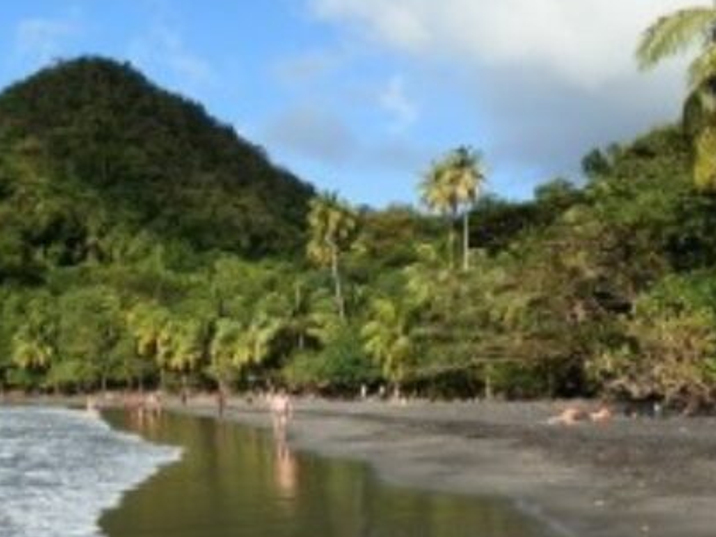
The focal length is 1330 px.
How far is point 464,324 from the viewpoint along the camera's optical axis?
47.9 meters

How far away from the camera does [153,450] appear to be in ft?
117

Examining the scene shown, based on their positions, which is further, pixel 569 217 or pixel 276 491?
pixel 569 217

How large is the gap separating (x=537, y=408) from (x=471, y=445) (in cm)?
903

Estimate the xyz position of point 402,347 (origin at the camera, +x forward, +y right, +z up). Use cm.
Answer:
(5482, 183, -326)

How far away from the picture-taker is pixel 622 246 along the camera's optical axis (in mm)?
35629

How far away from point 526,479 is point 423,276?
3643cm

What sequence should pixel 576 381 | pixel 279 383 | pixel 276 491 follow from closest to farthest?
pixel 276 491
pixel 576 381
pixel 279 383

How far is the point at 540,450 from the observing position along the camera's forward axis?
25.3 metres

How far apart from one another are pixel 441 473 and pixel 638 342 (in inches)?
282

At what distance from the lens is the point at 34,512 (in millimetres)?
20073

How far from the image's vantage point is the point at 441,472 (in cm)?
2386

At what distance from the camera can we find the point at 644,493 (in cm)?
1709

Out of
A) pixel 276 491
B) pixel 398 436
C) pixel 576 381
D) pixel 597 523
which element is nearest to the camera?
pixel 597 523

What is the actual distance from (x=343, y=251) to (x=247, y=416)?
25507 mm

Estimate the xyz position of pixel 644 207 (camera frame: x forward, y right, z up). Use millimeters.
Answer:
(34080, 7291, 1561)

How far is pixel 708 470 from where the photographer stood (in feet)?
60.6

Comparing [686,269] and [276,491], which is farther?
[686,269]

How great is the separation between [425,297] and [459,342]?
21.8ft

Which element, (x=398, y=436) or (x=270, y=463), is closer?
(x=270, y=463)

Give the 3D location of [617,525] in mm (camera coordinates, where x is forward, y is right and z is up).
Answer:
(14717, 2862, -2835)

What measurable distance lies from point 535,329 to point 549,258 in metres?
2.31

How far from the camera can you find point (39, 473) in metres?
27.7
